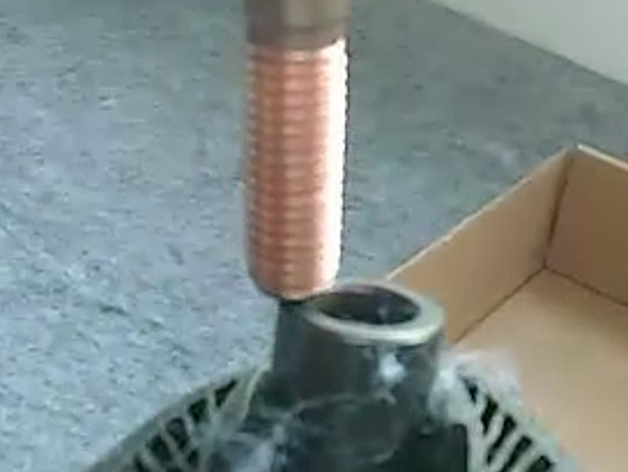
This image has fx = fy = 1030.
Question: Where along the depth axis is the black sleeve at pixel (339, 447), counting from the camera?
a: 21.4 cm
b: 10.7 cm
Answer: b

Question: Roughly how much farther back than pixel (477, 392) is pixel (525, 67)?
a: 20.1 cm
b: 9.9 cm
c: 4.9 cm
d: 40.7 cm
Answer: d

Question: hey which is further back, pixel (458, 438) or pixel (224, 65)
a: pixel (224, 65)
b: pixel (458, 438)
Answer: a

Question: Which would the camera see as farther away: pixel (74, 70) or pixel (281, 434)?
a: pixel (281, 434)
b: pixel (74, 70)
Answer: b

